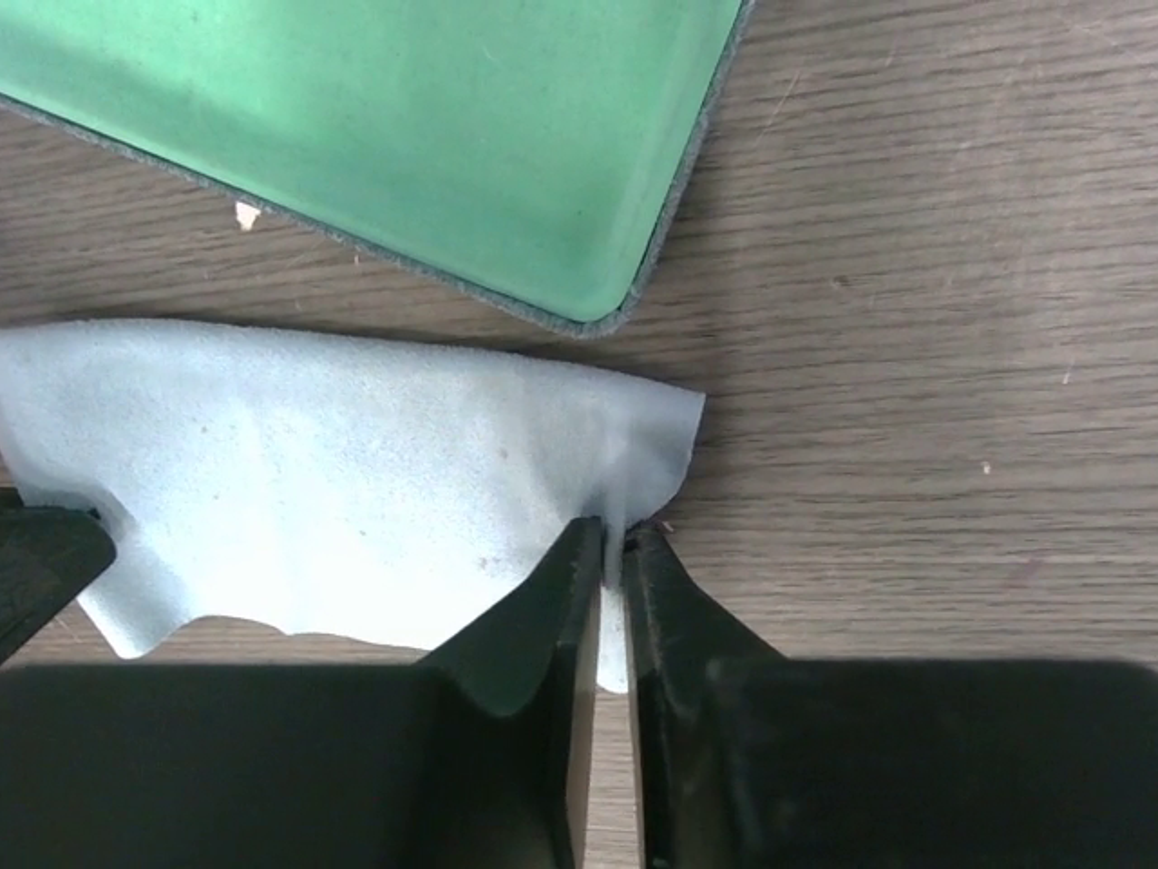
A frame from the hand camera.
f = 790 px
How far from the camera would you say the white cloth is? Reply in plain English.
The distance from the camera to the white cloth is 15.0 cm.
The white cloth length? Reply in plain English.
The estimated length of the white cloth is 12.6 cm.
